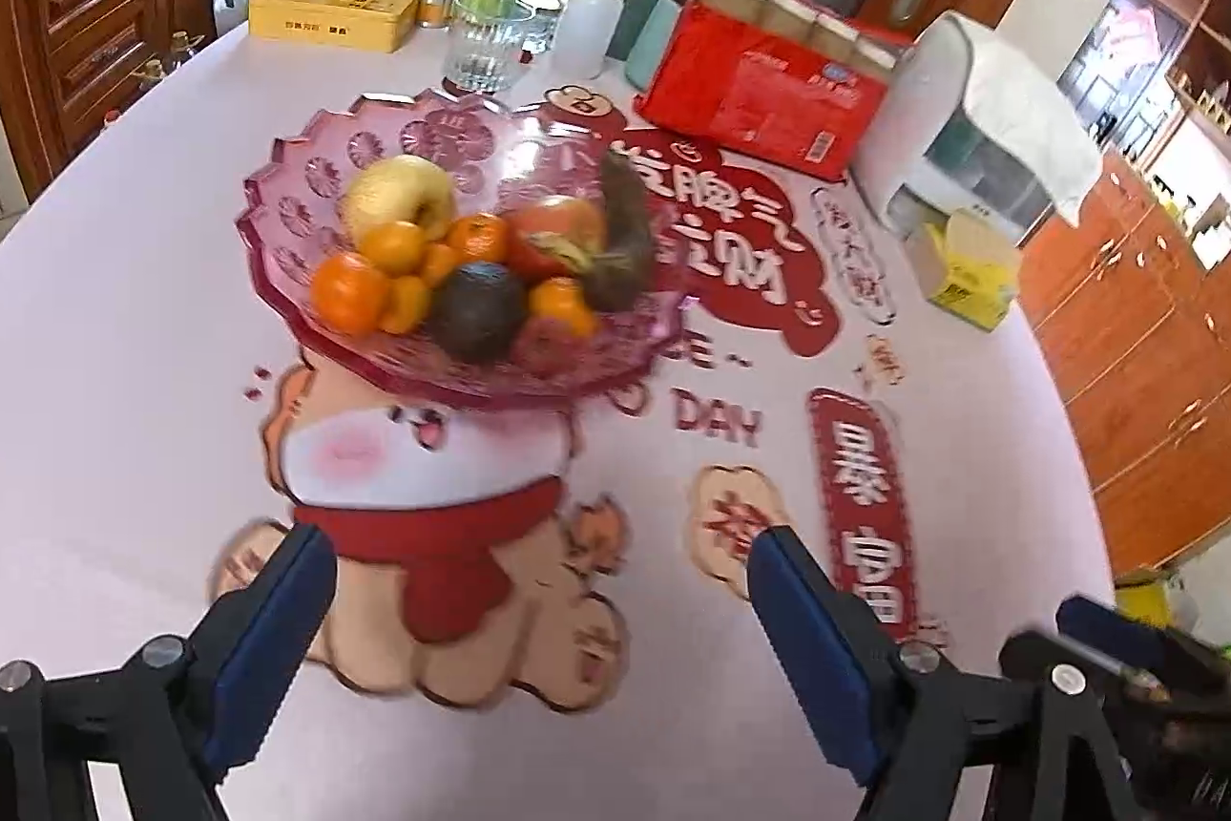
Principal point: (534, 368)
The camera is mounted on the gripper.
**Measured from the camera, what are the coordinates of the dark avocado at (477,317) along x forward, y right, z up? Please use centimetres.**
30.3, -3.0, 3.1

